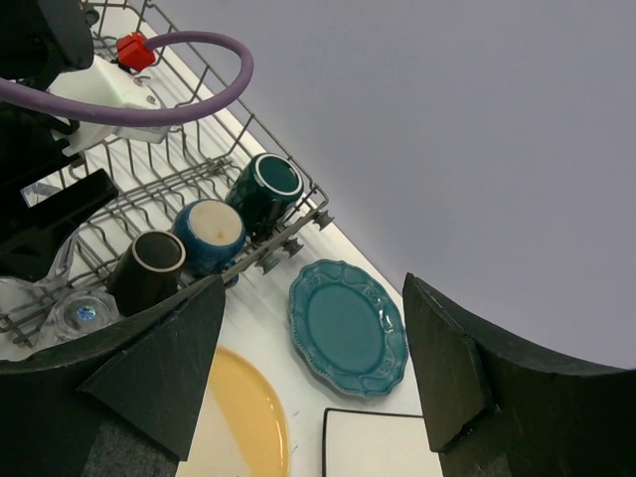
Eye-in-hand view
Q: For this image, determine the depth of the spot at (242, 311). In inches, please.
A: It's 19.3 in away.
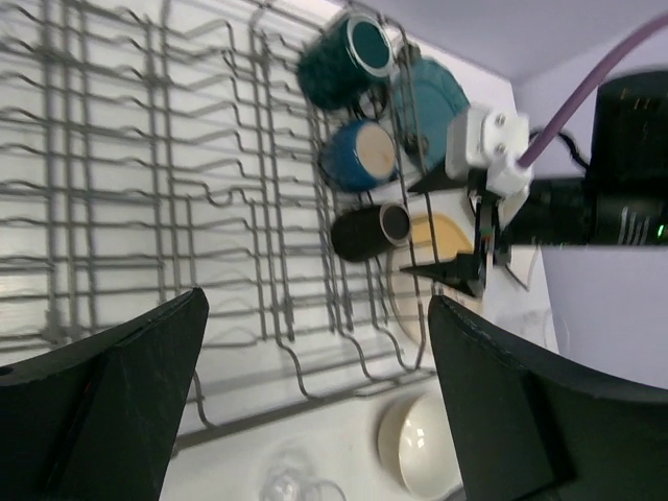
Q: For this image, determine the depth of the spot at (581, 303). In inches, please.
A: It's 32.0 in away.
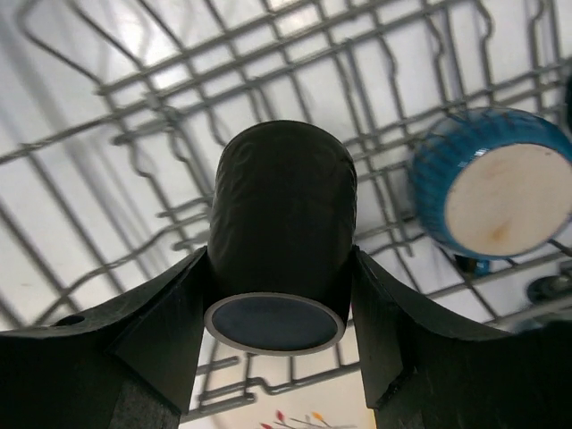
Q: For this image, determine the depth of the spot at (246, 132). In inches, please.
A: It's 6.2 in away.
